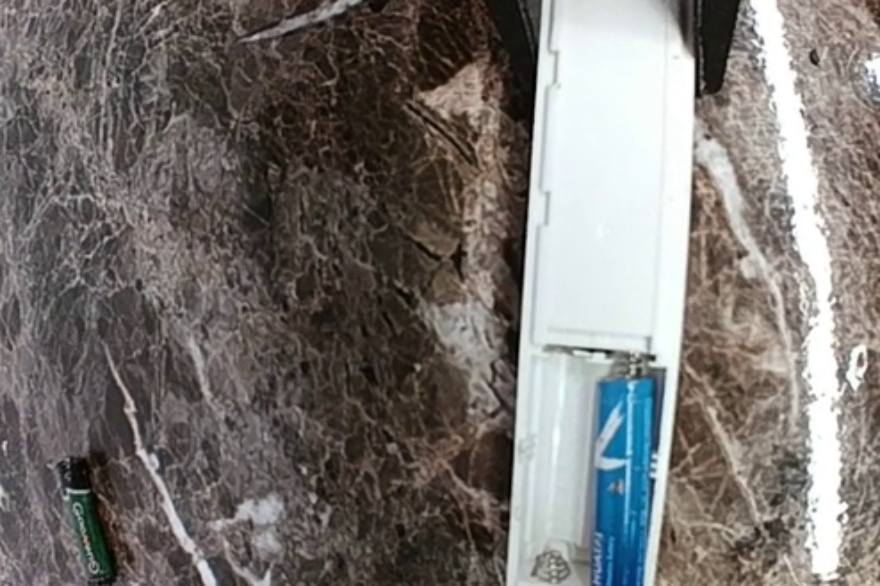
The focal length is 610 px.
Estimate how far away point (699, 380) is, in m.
0.129
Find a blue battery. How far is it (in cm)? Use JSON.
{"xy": [626, 401], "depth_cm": 10.6}
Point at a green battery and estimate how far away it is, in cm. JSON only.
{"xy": [79, 496], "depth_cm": 15.0}
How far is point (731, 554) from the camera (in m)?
0.131
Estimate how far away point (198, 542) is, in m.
0.152
